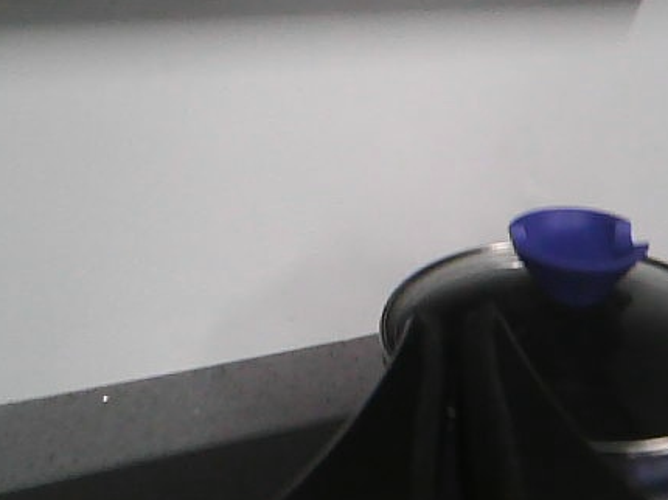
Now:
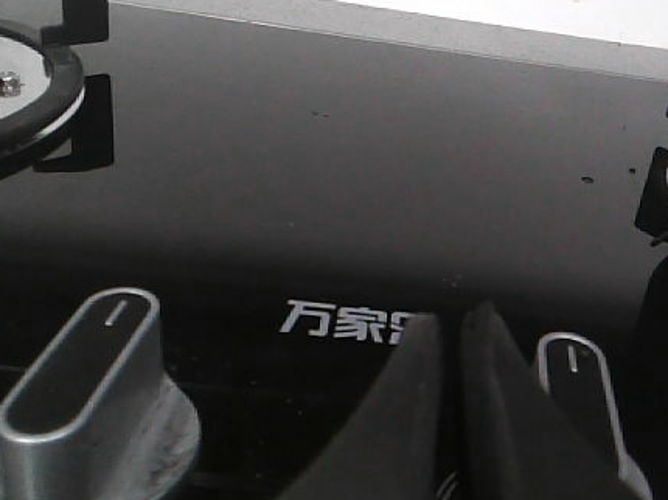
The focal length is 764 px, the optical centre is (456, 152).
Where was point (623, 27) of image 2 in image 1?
[343, 332]
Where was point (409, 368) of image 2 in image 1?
on the gripper
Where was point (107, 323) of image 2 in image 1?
out of view
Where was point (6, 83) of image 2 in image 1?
out of view
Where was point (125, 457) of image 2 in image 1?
out of view
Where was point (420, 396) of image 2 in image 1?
on the gripper
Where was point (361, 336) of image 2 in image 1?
out of view
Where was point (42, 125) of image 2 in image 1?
out of view
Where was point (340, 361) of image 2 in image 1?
out of view
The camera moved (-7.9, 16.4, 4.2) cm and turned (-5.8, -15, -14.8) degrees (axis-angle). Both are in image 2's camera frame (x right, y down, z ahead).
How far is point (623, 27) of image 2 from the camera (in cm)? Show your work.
Same point in image 1: (343, 332)
Lens distortion: small
With the camera's turn undone = (343, 332) rotated by (5.8, 15, 14.8) degrees = (511, 243)
Shift in y = 243 - 27 = 216 px
Pixels from centre = 243 - 152 = 91 px
Depth = (focal length · move down - pixels from centre · move ahead) / shift = (764 · 16.4 - 91 · 4.2) / 216 = (12529.6 - 382.2) / 216 = 12147.4 / 216 = 56.2 cm
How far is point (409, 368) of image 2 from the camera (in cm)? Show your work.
Same point in image 1: it moves with the camera, so can't triangulate
Depth ≈ 9.3 cm
